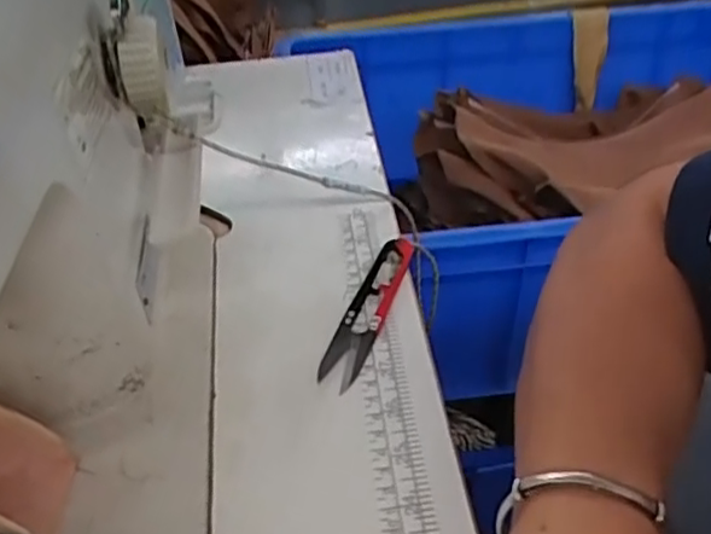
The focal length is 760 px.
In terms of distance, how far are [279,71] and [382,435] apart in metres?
0.34

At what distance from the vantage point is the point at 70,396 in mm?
359

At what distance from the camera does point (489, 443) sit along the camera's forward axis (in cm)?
81.9

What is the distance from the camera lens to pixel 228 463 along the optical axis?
0.35m

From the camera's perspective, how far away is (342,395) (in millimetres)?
372

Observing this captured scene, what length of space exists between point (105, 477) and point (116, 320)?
0.236 ft

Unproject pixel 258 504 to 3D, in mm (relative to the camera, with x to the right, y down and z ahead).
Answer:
(-42, 103, 329)

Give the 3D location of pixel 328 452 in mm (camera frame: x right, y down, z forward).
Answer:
(-12, 85, 348)

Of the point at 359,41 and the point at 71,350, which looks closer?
the point at 71,350

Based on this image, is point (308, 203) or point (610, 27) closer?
point (308, 203)

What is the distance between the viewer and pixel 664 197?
345 millimetres

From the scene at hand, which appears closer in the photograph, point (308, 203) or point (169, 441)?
point (169, 441)

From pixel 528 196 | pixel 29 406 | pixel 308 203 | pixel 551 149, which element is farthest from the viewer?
pixel 551 149

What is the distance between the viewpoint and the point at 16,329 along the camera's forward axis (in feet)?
1.06

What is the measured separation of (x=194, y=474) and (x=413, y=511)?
3.95 inches

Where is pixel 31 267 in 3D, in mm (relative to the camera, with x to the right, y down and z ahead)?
(-128, 0, 302)

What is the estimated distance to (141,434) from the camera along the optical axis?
14.36 inches

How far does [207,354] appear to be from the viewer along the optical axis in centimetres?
39.9

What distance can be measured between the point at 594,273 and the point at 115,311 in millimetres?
215

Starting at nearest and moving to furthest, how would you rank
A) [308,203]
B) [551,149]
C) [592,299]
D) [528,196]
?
[592,299]
[308,203]
[528,196]
[551,149]

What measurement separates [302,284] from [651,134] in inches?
19.59

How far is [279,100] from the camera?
0.59 metres

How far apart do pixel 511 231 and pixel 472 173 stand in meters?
0.12
